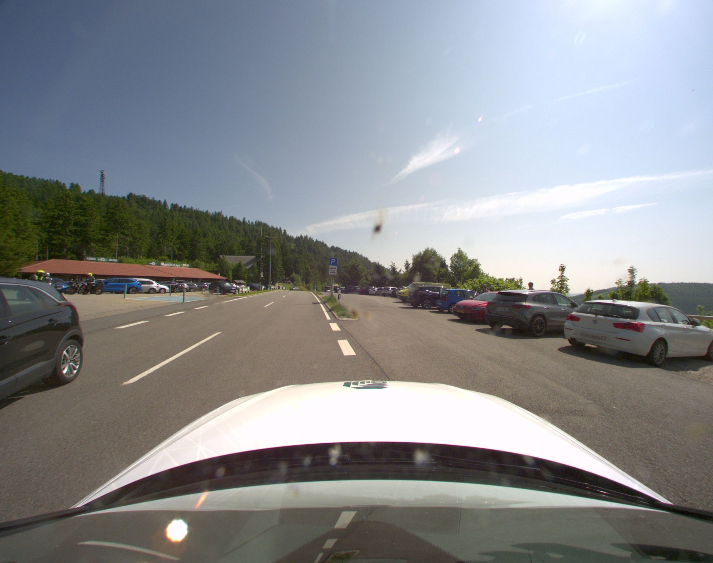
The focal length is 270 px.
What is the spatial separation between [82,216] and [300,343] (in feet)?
351

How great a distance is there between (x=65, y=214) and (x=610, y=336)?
10783cm

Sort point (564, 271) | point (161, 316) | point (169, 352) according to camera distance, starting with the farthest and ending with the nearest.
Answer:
point (564, 271), point (161, 316), point (169, 352)

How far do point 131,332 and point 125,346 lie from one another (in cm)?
222

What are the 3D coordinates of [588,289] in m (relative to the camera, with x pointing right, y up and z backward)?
(15.36, -0.66, -18.06)

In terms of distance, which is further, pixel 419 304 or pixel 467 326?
pixel 419 304

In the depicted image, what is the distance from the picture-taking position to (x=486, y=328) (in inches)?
404

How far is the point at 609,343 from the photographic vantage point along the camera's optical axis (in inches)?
249

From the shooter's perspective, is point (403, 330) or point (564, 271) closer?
point (403, 330)

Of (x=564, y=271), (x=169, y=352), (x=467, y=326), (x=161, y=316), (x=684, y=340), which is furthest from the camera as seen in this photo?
(x=564, y=271)

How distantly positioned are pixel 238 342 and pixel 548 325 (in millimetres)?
9831

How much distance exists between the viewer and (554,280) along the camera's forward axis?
20.3 meters

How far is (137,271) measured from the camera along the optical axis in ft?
208

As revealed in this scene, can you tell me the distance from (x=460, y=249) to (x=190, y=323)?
41926 millimetres

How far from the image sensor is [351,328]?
8775mm

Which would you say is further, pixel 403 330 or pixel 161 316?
pixel 161 316

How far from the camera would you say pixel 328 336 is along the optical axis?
24.4 ft

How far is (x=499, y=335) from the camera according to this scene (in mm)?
8696

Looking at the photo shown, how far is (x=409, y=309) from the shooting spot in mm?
16950

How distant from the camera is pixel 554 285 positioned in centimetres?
2028

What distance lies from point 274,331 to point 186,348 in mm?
2473

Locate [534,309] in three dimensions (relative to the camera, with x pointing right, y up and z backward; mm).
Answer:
(5756, -962, -8879)

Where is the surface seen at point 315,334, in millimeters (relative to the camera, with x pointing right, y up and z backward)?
(-1328, -1567, -7772)
